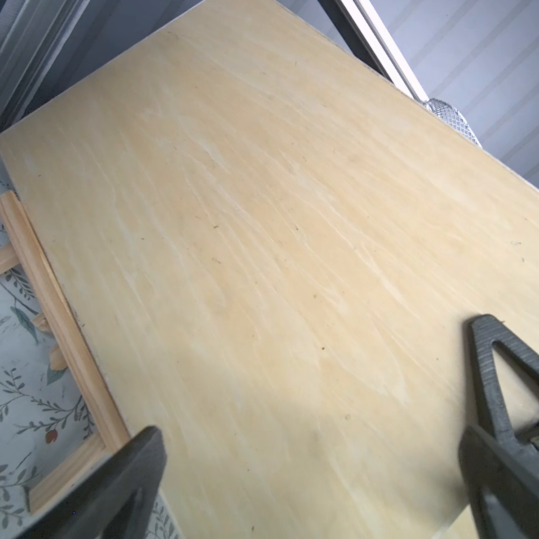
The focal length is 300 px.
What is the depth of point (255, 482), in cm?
16.4
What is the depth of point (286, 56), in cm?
26.7
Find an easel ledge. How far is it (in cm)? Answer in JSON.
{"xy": [59, 304], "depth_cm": 21.9}
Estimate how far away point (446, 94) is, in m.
0.484
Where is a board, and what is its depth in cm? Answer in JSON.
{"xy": [274, 232], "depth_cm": 21.1}
